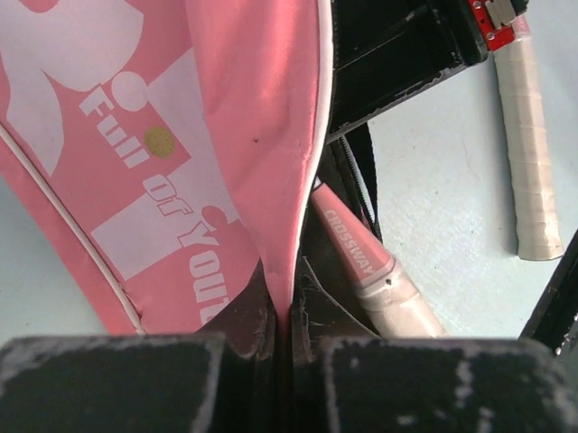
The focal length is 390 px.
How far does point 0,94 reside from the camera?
18.6 cm

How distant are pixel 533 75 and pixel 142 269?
291mm

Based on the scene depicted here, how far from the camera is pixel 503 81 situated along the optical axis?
0.921 ft

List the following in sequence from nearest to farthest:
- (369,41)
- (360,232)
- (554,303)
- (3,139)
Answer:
1. (369,41)
2. (360,232)
3. (3,139)
4. (554,303)

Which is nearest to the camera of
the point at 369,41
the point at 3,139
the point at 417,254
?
the point at 369,41

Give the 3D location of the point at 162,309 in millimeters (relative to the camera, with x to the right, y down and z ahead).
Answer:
(-67, 49, 204)

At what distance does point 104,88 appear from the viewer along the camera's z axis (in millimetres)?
200

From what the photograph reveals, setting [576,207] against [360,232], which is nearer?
[360,232]

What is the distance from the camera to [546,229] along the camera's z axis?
0.904 ft

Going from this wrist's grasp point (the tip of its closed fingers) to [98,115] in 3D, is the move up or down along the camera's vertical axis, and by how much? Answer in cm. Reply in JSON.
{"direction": "up", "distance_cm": 7.1}

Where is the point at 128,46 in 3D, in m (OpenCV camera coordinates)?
(-0.084, -0.089, 0.203)

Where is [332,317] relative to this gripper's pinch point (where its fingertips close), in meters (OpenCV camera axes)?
(0.011, 0.004, -0.062)

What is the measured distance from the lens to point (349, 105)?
0.472 ft

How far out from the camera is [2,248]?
0.186m

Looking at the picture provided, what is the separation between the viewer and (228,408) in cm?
4.1

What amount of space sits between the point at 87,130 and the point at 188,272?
89 millimetres

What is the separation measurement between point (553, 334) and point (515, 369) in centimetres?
35.6

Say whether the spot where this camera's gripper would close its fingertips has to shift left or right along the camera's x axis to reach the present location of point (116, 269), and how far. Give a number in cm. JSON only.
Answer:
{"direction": "left", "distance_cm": 9.0}

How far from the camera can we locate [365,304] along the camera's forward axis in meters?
0.159

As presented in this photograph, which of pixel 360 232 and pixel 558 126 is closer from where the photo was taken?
pixel 360 232

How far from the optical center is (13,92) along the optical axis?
0.188m

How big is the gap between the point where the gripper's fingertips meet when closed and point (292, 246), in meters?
0.045

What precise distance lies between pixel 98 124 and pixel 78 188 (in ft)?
0.112

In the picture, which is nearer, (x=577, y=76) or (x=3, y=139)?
(x=3, y=139)

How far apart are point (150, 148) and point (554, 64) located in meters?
0.321

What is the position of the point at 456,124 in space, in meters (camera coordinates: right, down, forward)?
(0.121, -0.067, 0.279)

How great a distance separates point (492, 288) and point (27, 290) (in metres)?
0.300
